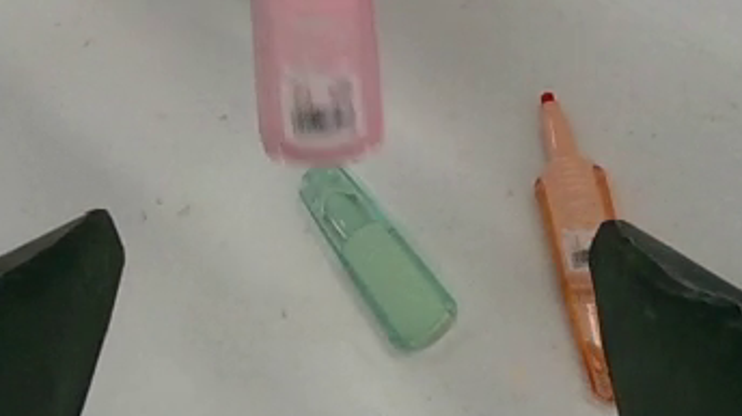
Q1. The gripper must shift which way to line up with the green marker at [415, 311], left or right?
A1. right

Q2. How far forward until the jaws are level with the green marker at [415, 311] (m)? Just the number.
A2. 0.066

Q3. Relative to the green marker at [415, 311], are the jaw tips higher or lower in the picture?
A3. higher

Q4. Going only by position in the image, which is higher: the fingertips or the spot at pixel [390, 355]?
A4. the fingertips

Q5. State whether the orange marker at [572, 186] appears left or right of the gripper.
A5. right

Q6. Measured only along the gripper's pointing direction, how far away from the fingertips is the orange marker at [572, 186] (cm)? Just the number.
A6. 10.2

